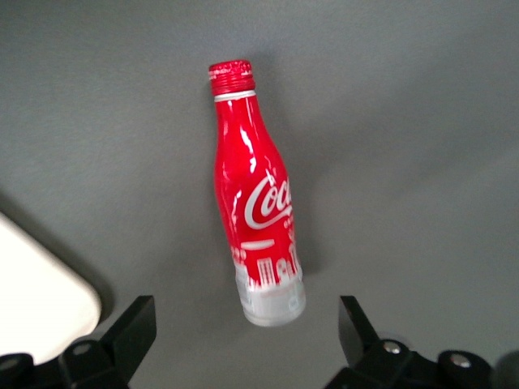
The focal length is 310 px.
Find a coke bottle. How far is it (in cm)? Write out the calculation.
Pixel: (252, 194)
Opposite edges: (233, 61), (272, 326)
Size in pixels = sqrt((272 - 233)**2 + (326 - 61)**2) = 268 px
Physical size ~ 17.5 cm
Distance from the camera = focal length * physical size / size in pixels = 310 * 17.5 / 268 = 20.2 cm
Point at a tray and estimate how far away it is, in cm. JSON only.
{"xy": [40, 284], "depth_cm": 24.6}
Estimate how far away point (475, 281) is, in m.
0.29
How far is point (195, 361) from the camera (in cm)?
28.9
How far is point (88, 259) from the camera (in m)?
0.25
